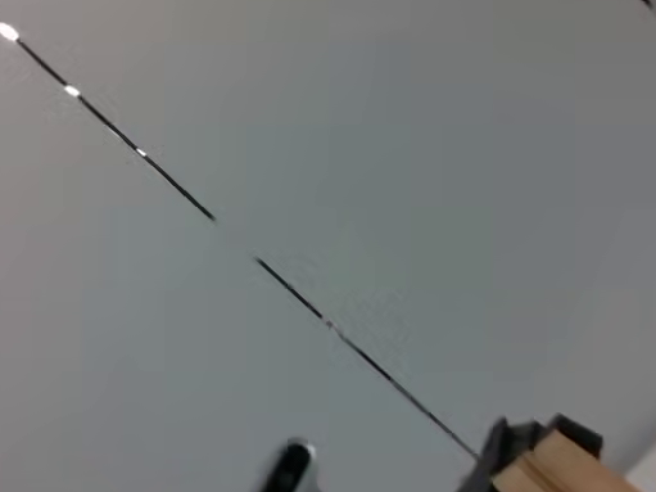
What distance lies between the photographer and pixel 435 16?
2.302ft

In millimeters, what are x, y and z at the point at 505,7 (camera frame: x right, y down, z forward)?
(157, -212, 700)

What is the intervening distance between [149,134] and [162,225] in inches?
3.28

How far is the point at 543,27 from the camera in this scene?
2.300 feet

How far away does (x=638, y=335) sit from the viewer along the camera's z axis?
719 millimetres

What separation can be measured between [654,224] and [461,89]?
21.4 centimetres

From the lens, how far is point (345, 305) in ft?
2.38

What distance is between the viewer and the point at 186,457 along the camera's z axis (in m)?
0.73

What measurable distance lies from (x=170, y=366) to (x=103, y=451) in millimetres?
101

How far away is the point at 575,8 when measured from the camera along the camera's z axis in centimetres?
69.9

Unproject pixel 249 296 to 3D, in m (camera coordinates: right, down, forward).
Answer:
(-0.073, 0.047, 0.725)

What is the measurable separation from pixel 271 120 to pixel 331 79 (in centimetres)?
6.6

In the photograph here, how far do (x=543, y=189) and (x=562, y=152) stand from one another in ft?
0.12

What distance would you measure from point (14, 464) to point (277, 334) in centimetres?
27.2

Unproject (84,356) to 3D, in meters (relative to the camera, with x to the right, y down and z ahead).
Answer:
(-0.226, 0.103, 0.726)

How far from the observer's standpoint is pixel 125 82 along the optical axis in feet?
2.33

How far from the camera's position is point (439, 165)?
2.341 feet

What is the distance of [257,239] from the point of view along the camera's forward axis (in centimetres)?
72.1
